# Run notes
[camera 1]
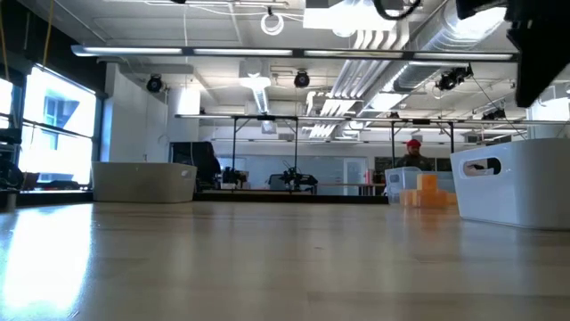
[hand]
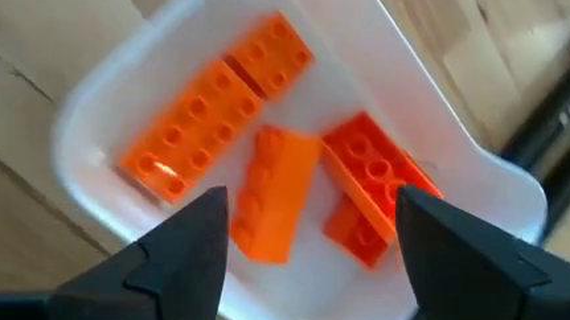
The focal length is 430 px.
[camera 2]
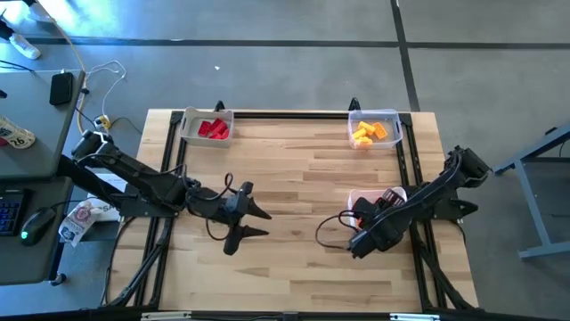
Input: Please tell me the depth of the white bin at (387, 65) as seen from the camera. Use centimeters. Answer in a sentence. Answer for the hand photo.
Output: The white bin at (387, 65) sits about 23.9 cm away.
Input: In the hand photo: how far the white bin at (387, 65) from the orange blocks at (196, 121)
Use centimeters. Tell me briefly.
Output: About 11.5 cm, straight-line.
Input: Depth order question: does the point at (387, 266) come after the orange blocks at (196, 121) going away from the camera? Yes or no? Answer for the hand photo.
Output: Yes.
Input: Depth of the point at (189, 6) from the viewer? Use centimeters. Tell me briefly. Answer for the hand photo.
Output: 20.3 cm or so.
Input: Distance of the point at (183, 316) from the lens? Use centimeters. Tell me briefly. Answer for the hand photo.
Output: Somewhere near 7.3 cm.
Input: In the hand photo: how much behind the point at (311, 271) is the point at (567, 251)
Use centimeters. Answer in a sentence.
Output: The point at (567, 251) is 11.2 cm farther back.
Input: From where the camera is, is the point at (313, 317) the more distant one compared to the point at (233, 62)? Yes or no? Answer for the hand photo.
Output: Yes.
